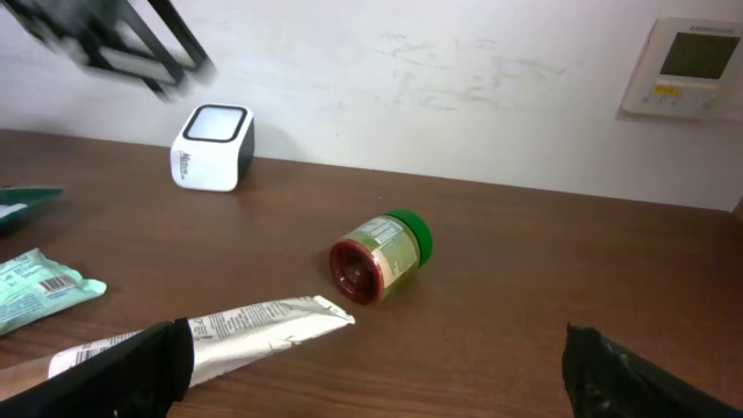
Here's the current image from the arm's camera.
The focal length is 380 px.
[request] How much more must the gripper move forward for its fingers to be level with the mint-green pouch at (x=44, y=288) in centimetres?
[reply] 17.2
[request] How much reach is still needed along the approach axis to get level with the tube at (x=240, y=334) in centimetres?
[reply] 12.8
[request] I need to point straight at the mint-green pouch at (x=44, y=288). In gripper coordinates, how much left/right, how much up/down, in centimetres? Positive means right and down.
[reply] [-26.2, 11.3]
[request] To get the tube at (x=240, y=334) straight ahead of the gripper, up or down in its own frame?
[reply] down
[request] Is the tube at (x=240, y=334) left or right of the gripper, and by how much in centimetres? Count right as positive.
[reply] -8.9
